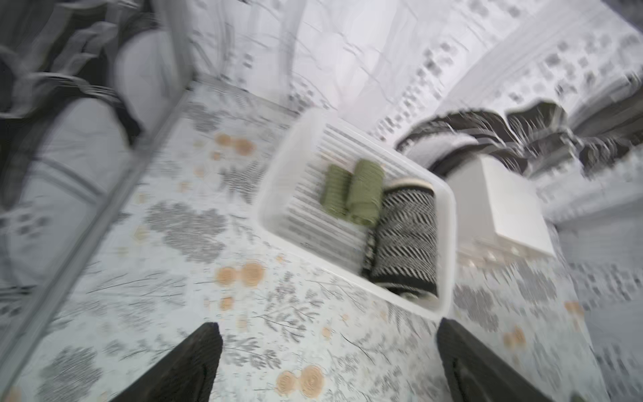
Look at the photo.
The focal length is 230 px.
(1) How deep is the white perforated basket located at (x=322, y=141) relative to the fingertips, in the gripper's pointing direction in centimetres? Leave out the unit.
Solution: 41.3
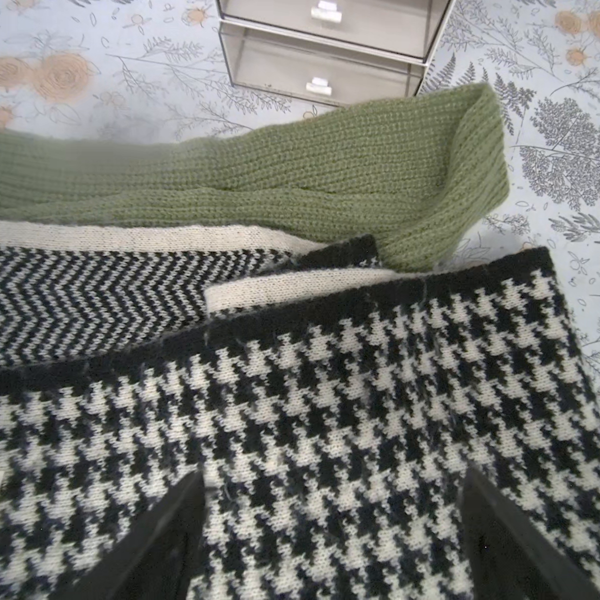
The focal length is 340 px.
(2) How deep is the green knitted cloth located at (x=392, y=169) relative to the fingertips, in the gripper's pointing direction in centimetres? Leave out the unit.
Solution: 22.8
